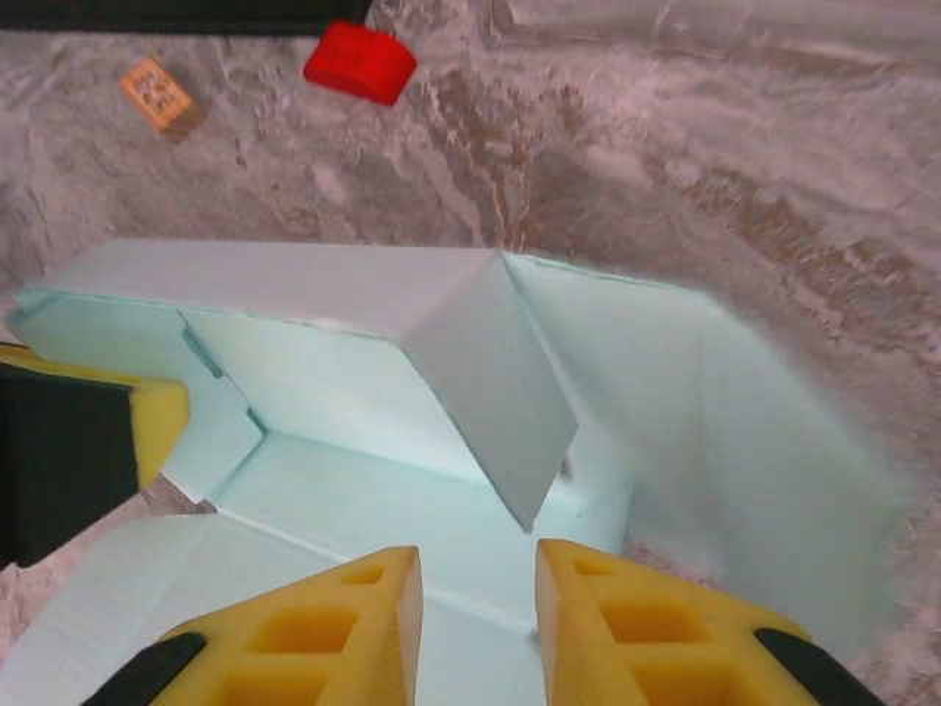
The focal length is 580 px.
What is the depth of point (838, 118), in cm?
26.4
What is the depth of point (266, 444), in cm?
25.3
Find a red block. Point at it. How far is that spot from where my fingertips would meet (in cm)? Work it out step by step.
Where the fingertips would meet: pixel (478, 571), depth ~ 9.3 cm
Red block: pixel (360, 62), depth ~ 31.9 cm
Ahead = object depth - fingertip depth = 31.9 - 9.3 = 22.6 cm
Right of the fingertips ~ -6.3 cm
Down from the fingertips ~ -19.8 cm
Total distance = sqrt(ahead**2 + right**2 + down**2) = sqrt(22.6**2 + (-6.3)**2 + (-19.8)**2) = 30.7 cm
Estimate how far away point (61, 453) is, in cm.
16.6
